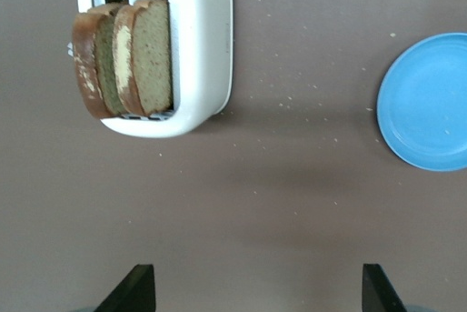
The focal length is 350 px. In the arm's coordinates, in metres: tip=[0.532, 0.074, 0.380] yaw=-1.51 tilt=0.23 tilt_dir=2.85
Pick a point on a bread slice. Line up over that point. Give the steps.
Bread slice: at (92, 25)
Spot straight below the gripper: (295, 102)
Error right in the image ≈ -0.164 m
Error up in the image ≈ 0.114 m
Image right, in the arm's axes = (cos(yaw), sin(yaw)) = (cos(-1.51), sin(-1.51)) = (0.061, -0.998)
Image up, in the arm's axes = (-sin(yaw), cos(yaw)) = (0.998, 0.061)
Move = error right × image right + error up × image up = -0.164 × (0.061, -0.998) + 0.114 × (0.998, 0.061) = (0.104, 0.171) m
Goal = tip + move = (0.532, 0.074) + (0.104, 0.171) = (0.636, 0.245) m
Distance to move = √(0.104² + 0.171²) = 0.200 m
Already lined up (within 0.02 m)? 0.200 ≥ 0.02, so no
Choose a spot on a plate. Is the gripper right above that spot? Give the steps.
Plate: at (449, 95)
Spot straight below the gripper: (295, 102)
Error right in the image ≈ 0.223 m
Error up in the image ≈ 0.010 m
Image right, in the arm's axes = (cos(yaw), sin(yaw)) = (cos(-1.51), sin(-1.51)) = (0.061, -0.998)
Image up, in the arm's axes = (-sin(yaw), cos(yaw)) = (0.998, 0.061)
Move = error right × image right + error up × image up = 0.223 × (0.061, -0.998) + 0.010 × (0.998, 0.061) = (0.024, -0.222) m
Goal = tip + move = (0.532, 0.074) + (0.024, -0.222) = (0.556, -0.148) m
Distance to move = √(0.024² + (-0.222)²) = 0.223 m
Lined up (within 0.02 m)? 0.223 ≥ 0.02, so no
